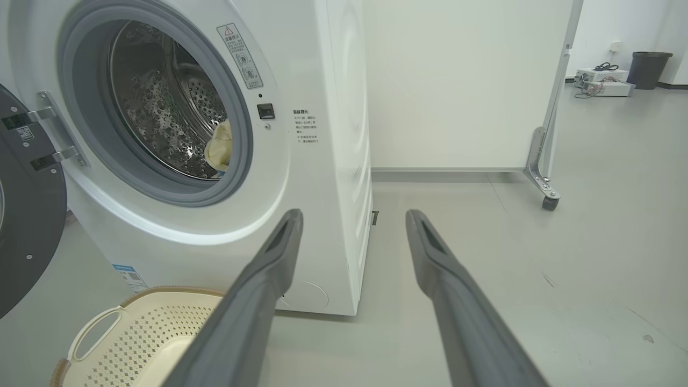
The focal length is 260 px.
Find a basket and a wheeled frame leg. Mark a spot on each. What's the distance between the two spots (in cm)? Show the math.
Basket: at (132, 356), depth: about 49.9 cm
Wheeled frame leg: at (531, 171), depth: about 94.1 cm
Difference across the image: about 117.9 cm
Depth difference = 94.1 - 49.9 = 44.2 cm
Total distance = sqrt(difference across the image^2 + depth difference^2) = sqrt(117.9^2 + 44.2^2) = 125.9 cm
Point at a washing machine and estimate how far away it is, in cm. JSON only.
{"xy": [130, 73], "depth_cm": 53.3}
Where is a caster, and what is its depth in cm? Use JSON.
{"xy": [550, 202], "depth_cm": 83.3}
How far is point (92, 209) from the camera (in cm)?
50.1
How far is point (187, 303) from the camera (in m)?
0.533
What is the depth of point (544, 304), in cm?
57.4
